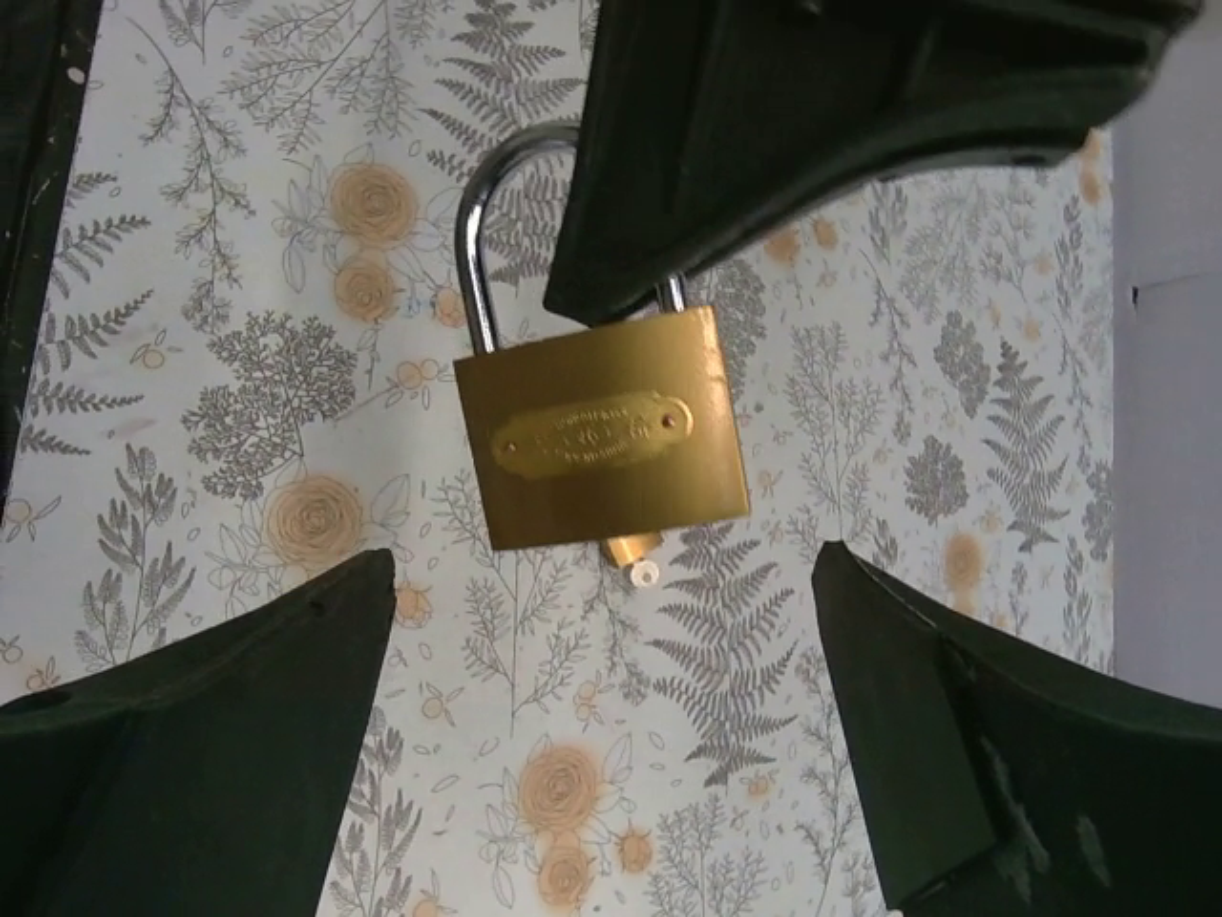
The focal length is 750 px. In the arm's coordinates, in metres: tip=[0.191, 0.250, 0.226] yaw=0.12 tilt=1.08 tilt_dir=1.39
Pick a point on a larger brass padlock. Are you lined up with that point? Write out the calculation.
Larger brass padlock: at (600, 430)
Spot straight below the gripper: (532, 563)
Error right in the image ≈ 0.009 m
Error up in the image ≈ 0.031 m
Image right, in the arm's axes = (cos(yaw), sin(yaw)) = (cos(0.12), sin(0.12)) = (0.993, 0.120)
Image up, in the arm's axes = (-sin(yaw), cos(yaw)) = (-0.120, 0.993)
Move = error right * image right + error up * image up = 0.009 * (0.993, 0.120) + 0.031 * (-0.120, 0.993) = (0.005, 0.032) m
Goal = tip + move = (0.191, 0.250) + (0.005, 0.032) = (0.196, 0.282) m
Length of the move = sqrt(0.005^2 + 0.032^2) = 0.032 m
Lined up (within 0.02 m)? 0.032 >= 0.02, so no
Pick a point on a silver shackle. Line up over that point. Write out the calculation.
Silver shackle: at (558, 134)
Spot straight below the gripper: (532, 563)
Error right in the image ≈ -0.006 m, after correcting for the viewing angle (in raw pixels, the point is right of the landing spot)
Error up in the image ≈ 0.095 m
Image right, in the arm's axes = (cos(yaw), sin(yaw)) = (cos(0.12), sin(0.12)) = (0.993, 0.120)
Image up, in the arm's axes = (-sin(yaw), cos(yaw)) = (-0.120, 0.993)
Move = error right * image right + error up * image up = -0.006 * (0.993, 0.120) + 0.095 * (-0.120, 0.993) = (-0.017, 0.094) m
Goal = tip + move = (0.191, 0.250) + (-0.017, 0.094) = (0.174, 0.344) m
Length of the move = sqrt((-0.017)^2 + 0.094^2) = 0.096 m
Lined up already (within 0.02 m)? 0.096 >= 0.02, so no
